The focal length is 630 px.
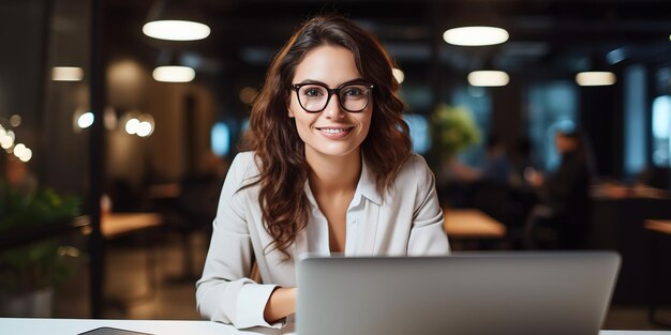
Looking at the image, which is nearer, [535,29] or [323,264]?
[323,264]

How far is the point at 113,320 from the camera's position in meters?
1.64

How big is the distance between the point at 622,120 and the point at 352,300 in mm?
5071

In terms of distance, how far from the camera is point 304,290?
40.1 inches

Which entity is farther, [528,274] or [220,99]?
[220,99]

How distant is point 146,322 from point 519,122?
14.9ft

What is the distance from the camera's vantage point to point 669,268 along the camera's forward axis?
538 centimetres

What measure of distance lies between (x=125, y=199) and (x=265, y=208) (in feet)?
13.4

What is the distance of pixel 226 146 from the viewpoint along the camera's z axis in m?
5.59

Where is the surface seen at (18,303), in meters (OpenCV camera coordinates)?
(-1.69, 0.73, 3.34)

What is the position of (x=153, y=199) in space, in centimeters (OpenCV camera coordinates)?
(-164, 29, 564)

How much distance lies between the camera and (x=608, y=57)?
17.8 feet

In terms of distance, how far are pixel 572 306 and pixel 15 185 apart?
3.05m

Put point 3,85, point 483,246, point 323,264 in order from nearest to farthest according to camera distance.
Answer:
point 323,264, point 3,85, point 483,246

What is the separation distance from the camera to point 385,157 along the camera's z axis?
1.95 m

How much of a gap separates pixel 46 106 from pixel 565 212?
421cm

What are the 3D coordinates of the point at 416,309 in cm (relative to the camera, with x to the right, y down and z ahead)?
(13, 24, 104)

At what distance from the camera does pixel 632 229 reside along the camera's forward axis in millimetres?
5414

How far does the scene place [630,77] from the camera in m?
5.39

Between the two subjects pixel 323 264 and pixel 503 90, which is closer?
pixel 323 264

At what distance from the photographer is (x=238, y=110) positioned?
5.63m

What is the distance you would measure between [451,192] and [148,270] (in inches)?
112

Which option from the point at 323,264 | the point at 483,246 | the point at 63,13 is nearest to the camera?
the point at 323,264
